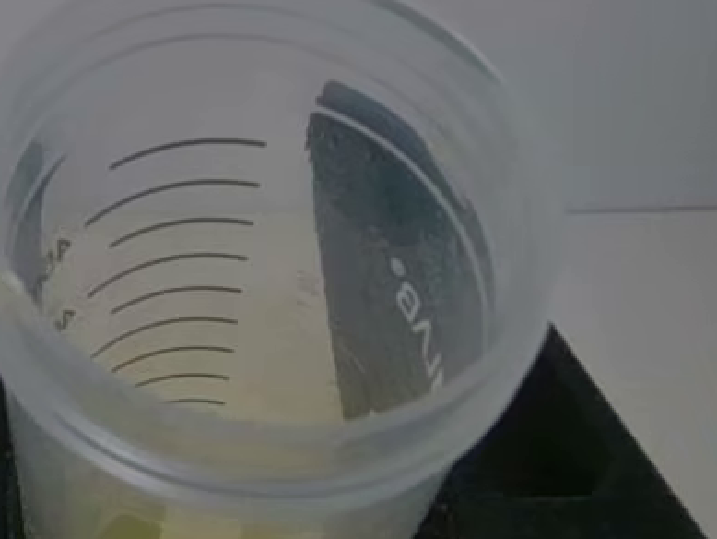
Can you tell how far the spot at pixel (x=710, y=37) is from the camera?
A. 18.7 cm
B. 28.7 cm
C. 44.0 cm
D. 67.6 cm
C
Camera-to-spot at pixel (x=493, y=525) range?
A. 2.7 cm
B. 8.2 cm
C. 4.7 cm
B
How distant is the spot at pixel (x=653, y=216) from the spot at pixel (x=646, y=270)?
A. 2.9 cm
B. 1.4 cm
A
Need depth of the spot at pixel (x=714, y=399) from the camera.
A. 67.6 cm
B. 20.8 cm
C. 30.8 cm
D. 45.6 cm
D
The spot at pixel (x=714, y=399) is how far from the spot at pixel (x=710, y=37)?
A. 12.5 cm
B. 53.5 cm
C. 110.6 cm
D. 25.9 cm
A
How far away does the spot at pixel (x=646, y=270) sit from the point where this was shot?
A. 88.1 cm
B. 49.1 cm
B
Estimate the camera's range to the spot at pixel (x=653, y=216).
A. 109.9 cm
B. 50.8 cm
B
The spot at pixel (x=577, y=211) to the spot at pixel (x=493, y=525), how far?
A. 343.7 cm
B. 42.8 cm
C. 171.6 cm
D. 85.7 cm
B
